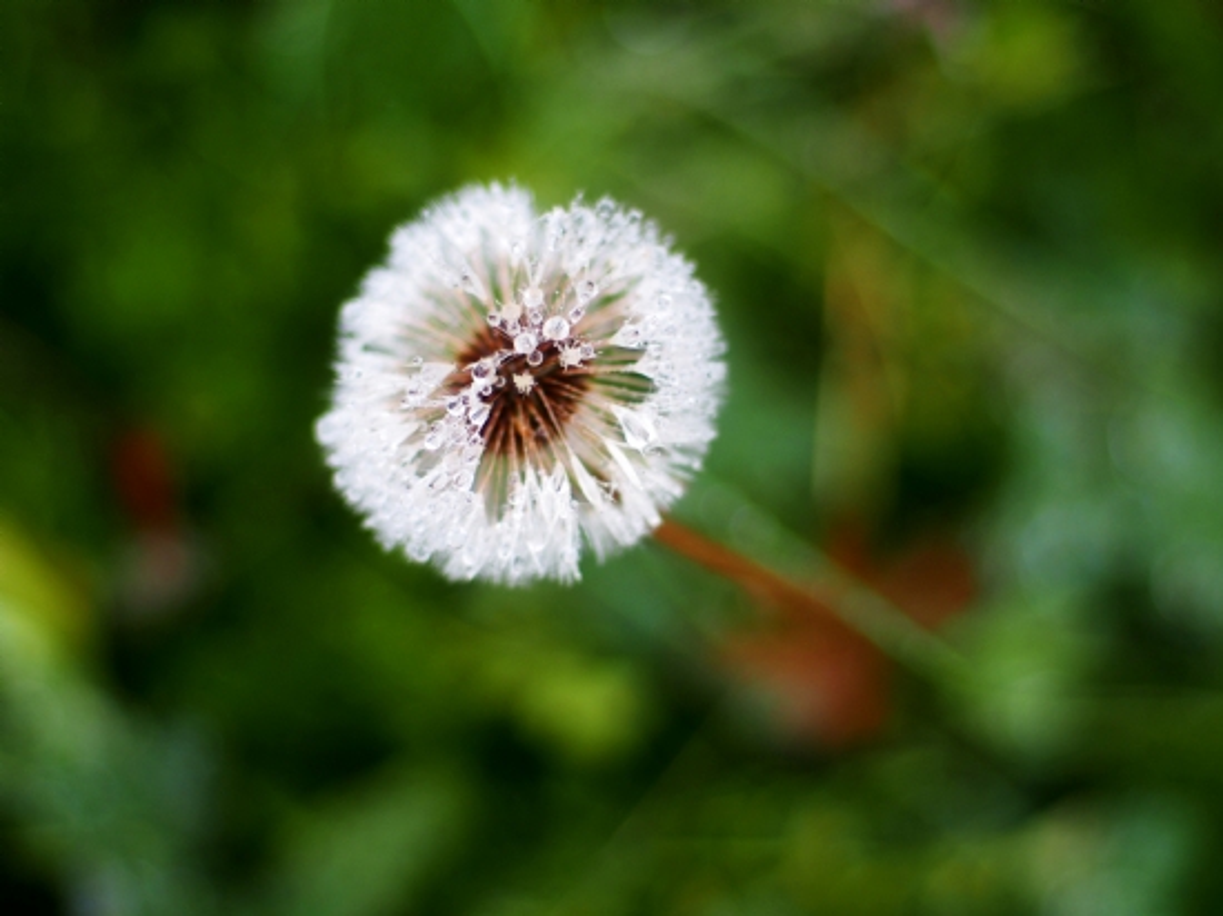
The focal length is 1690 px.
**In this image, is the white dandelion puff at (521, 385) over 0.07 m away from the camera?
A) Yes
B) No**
A

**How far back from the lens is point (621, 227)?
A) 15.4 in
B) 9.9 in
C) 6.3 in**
C

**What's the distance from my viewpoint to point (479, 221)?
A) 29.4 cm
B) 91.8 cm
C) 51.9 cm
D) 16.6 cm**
D

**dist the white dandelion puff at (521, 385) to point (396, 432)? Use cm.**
1.3 cm

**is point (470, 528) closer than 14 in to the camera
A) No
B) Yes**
B

